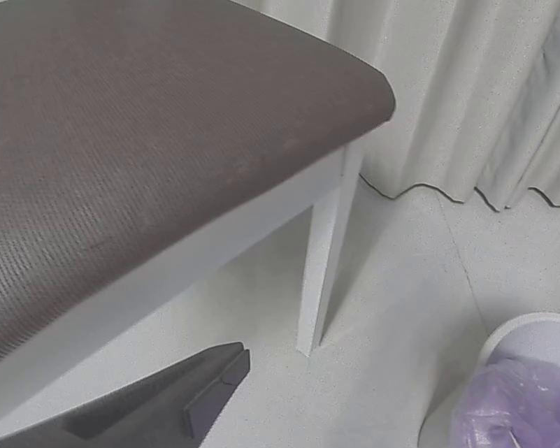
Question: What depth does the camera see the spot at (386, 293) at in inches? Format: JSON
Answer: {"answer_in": 25.0}

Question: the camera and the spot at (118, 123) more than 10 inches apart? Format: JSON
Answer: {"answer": false}

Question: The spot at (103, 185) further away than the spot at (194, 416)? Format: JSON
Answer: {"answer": true}

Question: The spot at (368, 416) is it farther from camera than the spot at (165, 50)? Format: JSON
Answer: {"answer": true}

